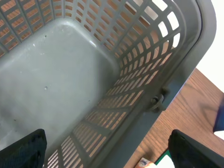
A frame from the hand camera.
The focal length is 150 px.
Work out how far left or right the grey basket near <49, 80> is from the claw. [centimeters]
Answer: Measured sideways from the fingers, the position of the grey basket near <49, 80> is 13.8 centimeters to the left.
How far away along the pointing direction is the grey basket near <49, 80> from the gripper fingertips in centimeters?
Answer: For the fingertips to be even with the grey basket near <49, 80>, the arm must advance 26.1 centimeters.
